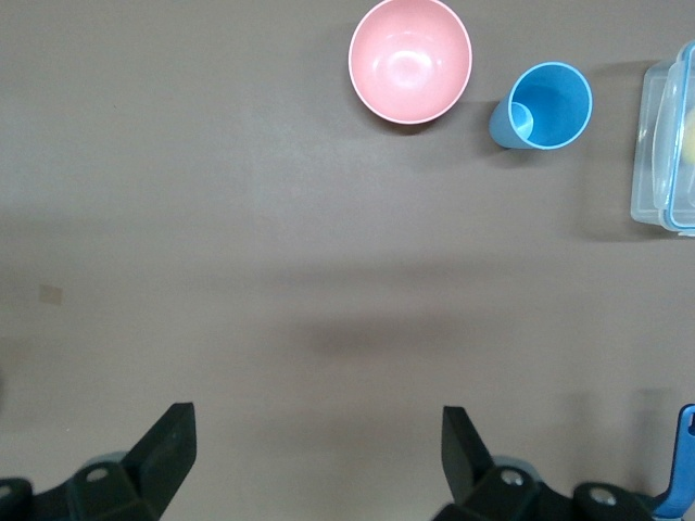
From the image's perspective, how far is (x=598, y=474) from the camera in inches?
22.79

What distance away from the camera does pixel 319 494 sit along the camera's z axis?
589mm

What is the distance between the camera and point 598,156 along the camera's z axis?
514 millimetres

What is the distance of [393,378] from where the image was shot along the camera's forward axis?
56.1 cm

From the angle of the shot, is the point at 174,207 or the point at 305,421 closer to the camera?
the point at 174,207

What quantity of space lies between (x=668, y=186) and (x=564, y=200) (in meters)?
0.106

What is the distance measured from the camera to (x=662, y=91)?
18.72 inches

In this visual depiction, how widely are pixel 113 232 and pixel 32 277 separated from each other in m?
0.128

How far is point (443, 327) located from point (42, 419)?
565 millimetres

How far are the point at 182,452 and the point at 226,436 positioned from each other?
48.6cm

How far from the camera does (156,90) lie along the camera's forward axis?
50.9 cm

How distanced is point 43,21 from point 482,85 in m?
0.531

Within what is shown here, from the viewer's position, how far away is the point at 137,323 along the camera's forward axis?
0.554 meters

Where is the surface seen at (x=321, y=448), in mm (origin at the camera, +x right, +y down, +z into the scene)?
(-39, 258, 578)

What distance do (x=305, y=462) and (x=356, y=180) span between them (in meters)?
0.392

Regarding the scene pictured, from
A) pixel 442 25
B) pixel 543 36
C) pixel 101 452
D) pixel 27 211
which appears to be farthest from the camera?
pixel 101 452

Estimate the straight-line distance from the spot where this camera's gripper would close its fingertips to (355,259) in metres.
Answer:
0.379

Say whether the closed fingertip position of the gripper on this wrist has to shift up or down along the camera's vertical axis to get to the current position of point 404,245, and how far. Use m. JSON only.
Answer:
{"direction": "up", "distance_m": 0.080}

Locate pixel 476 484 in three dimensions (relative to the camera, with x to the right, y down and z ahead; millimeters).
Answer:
(33, 59, 110)

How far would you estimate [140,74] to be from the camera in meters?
0.506

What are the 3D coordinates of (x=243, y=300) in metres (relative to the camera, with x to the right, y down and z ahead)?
(-0.138, 0.049, 0.547)

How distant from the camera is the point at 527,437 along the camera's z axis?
572 millimetres

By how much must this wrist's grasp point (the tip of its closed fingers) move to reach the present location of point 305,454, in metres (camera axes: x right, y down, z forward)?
(-0.051, 0.207, 0.416)

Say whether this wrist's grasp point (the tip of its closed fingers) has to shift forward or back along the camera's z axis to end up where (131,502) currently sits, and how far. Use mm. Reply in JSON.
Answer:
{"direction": "back", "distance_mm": 70}

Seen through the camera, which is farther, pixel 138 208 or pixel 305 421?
pixel 305 421

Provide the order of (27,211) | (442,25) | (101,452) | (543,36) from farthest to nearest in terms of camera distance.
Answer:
1. (101,452)
2. (27,211)
3. (543,36)
4. (442,25)
